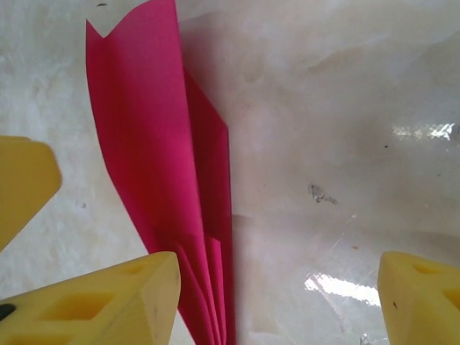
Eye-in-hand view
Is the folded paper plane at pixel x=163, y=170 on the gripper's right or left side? Left for the folded paper plane at pixel x=163, y=170.
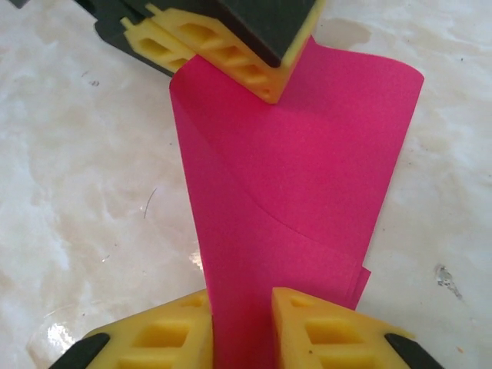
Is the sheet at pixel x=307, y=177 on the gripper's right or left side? Right for the sheet at pixel x=307, y=177.
